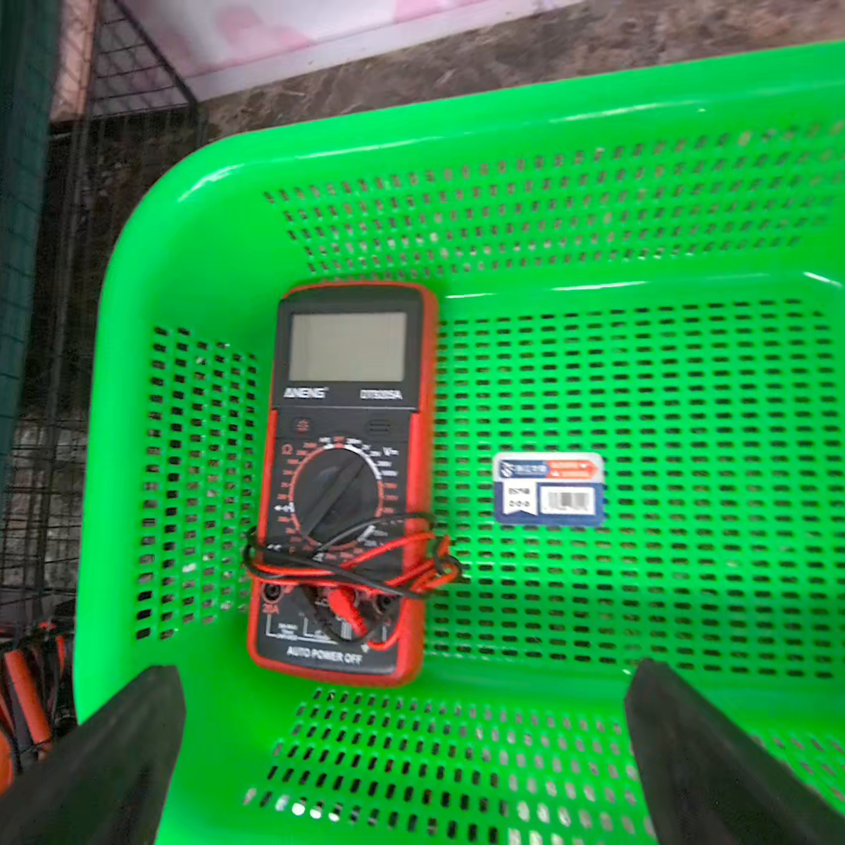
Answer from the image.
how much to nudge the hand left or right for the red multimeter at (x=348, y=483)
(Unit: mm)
Close to 27 mm to the left.

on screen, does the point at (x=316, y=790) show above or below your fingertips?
In the image, the point at (x=316, y=790) is below the fingertips.

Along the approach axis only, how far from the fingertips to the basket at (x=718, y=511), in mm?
127 mm forward.

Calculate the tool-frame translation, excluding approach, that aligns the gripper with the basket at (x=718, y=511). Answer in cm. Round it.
Move the gripper 15 cm to the right and 5 cm down.

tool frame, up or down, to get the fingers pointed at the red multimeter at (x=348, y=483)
You'd move down.

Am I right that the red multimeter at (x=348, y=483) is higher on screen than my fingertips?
Yes.

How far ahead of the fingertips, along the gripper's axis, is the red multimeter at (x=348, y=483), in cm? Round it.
Still 13 cm.

